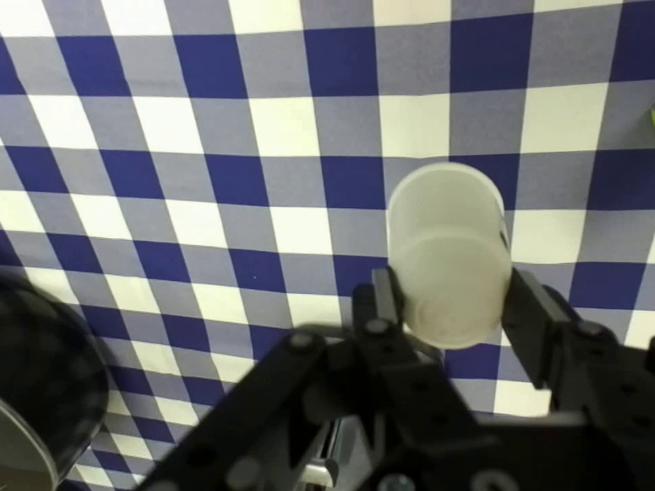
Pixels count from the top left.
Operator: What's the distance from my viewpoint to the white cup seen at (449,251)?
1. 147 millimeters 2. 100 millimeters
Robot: 1.
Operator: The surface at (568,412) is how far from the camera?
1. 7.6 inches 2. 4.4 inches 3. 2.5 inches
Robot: 2.
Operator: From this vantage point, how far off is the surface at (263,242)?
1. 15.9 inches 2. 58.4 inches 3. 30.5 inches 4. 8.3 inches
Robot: 1.
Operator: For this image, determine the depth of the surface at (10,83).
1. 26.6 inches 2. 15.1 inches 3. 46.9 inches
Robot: 2.
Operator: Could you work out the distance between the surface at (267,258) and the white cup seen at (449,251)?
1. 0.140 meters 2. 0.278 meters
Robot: 2.
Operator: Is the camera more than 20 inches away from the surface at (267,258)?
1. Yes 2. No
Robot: 2.
